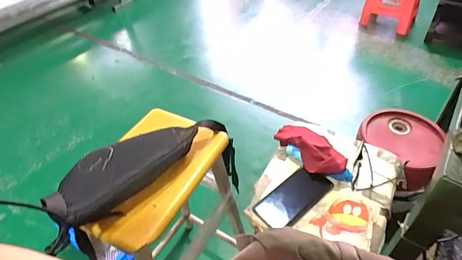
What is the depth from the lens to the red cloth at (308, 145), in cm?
71.4
